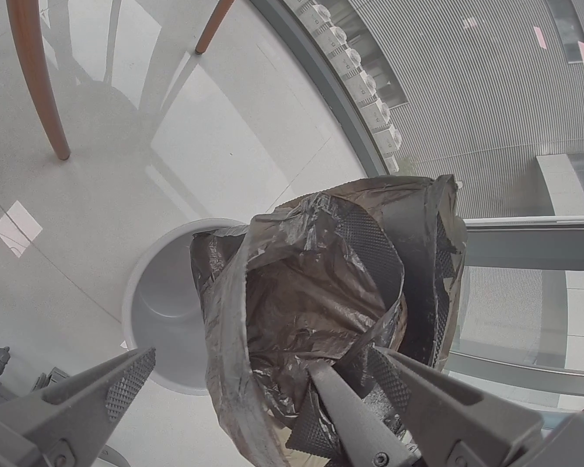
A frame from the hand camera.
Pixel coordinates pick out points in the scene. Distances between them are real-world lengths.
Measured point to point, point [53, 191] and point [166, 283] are 28 cm apart.
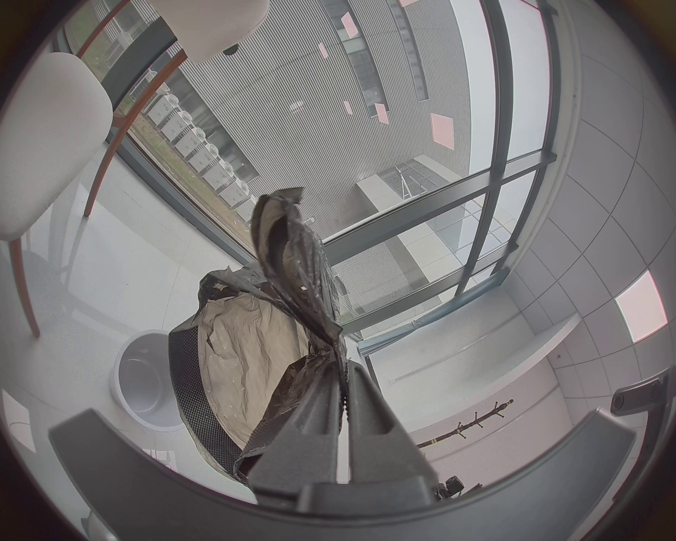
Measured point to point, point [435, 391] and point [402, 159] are 319 cm apart.
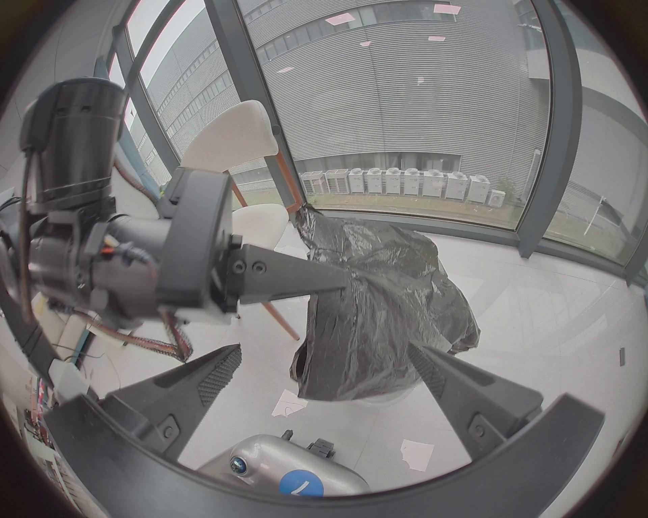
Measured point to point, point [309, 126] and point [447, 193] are 82 cm apart.
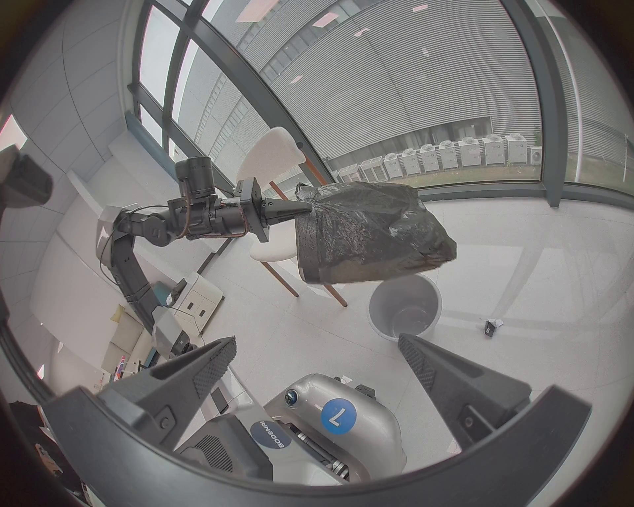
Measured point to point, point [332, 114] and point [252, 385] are 164 cm apart.
